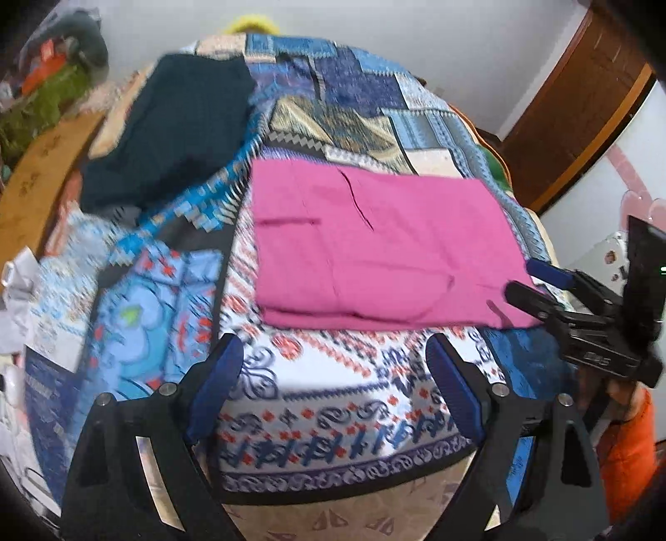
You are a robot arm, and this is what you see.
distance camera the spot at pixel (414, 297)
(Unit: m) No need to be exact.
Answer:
Its depth is about 0.16 meters.
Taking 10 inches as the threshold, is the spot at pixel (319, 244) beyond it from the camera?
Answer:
No.
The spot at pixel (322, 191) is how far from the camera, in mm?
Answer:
Looks like 246 millimeters.
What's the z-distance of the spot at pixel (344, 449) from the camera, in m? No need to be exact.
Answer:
Somewhere near 0.09 meters.
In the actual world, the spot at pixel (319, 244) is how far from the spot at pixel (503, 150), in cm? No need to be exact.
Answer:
Best guess: 246 centimeters.
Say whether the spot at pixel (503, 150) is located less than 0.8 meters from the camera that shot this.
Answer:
No.
